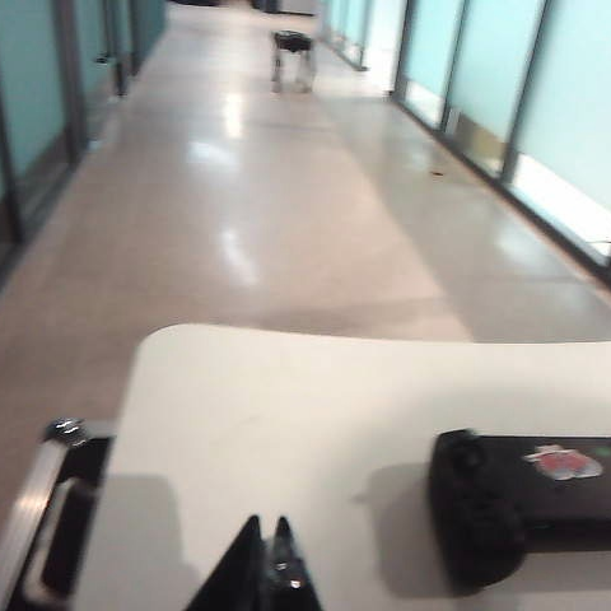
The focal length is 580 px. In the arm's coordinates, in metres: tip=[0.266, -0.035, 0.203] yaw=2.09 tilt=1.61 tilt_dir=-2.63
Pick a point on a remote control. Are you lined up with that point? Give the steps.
Remote control: at (565, 489)
Going straight down, the gripper lands: below the image
Error right in the image ≈ 0.186 m
Error up in the image ≈ 0.235 m
Image right, in the arm's axes = (cos(yaw), sin(yaw)) = (cos(2.09), sin(2.09)) = (-0.496, 0.868)
Image up, in the arm's axes = (-sin(yaw), cos(yaw)) = (-0.868, -0.496)
Move = error right × image right + error up × image up = 0.186 × (-0.496, 0.868) + 0.235 × (-0.868, -0.496) = (-0.296, 0.045) m
Target = tip + move = (0.266, -0.035) + (-0.296, 0.045) = (-0.030, 0.010) m
Distance to move = √((-0.296)² + 0.045²) = 0.299 m
Lined up (within 0.02 m)? 0.299 ≥ 0.02, so no
